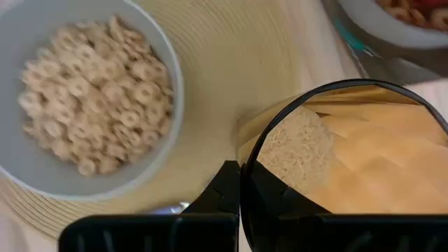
The true width of the cereal at [95, 99] is 5.1 inches.
